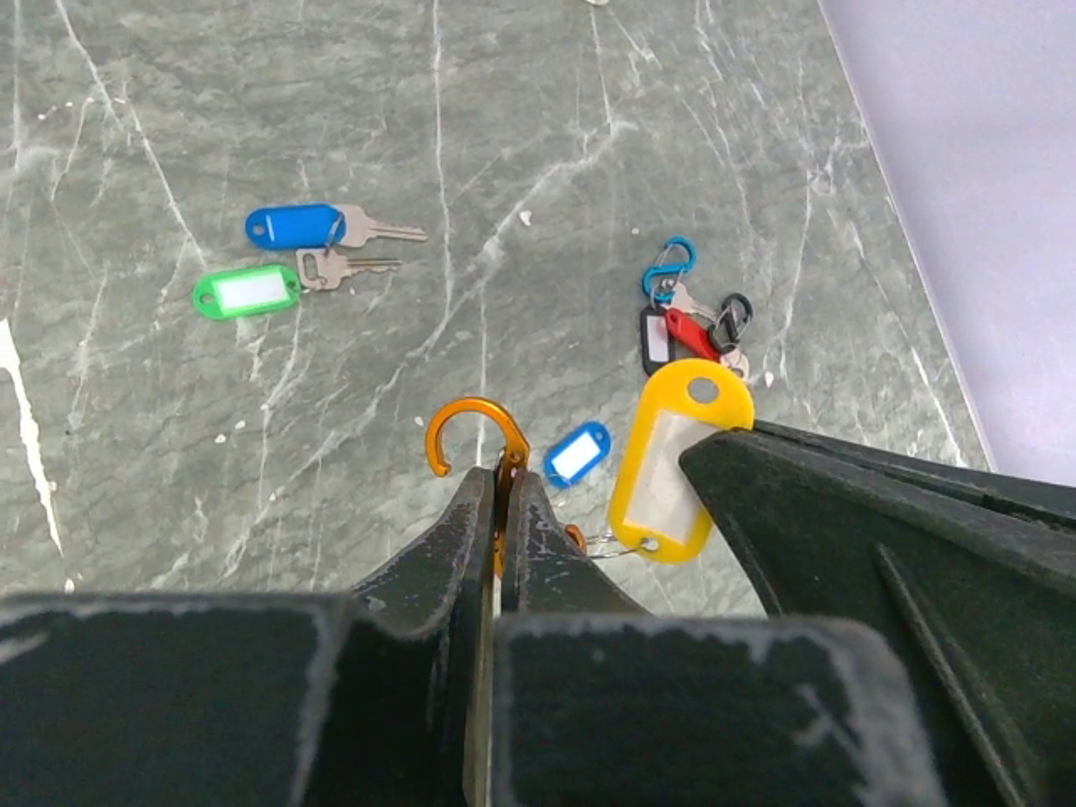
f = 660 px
### Would a gripper moving from the green-tagged key located at 247,291 to the small blue tag located at 577,454 need to go rightward in the frame?
Yes.

### A point further along the ray from the small blue tag located at 577,454 past the green-tagged key located at 247,291 lies on which side of the green-tagged key located at 247,291, left or right?
Left.

